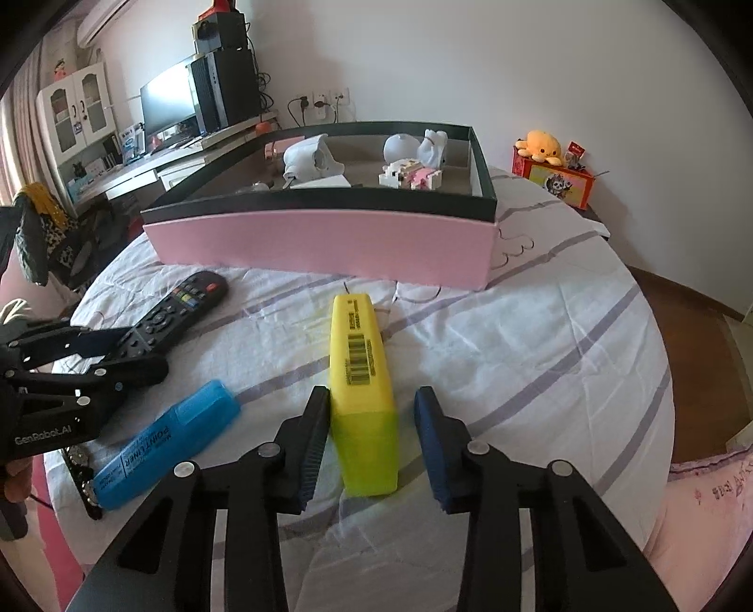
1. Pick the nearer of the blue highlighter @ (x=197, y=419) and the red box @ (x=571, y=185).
the blue highlighter
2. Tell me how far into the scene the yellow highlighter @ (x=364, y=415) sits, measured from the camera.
9.4cm
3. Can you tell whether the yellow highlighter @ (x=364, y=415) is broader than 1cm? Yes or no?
yes
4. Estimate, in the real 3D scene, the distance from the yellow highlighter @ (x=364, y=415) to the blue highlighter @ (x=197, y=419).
7.7cm
